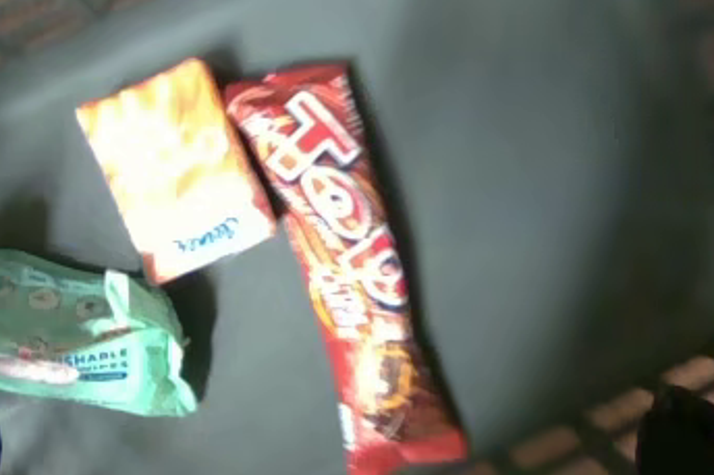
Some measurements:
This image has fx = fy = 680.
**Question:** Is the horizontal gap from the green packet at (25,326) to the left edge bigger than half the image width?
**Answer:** no

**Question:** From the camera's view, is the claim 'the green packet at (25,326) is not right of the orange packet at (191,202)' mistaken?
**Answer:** no

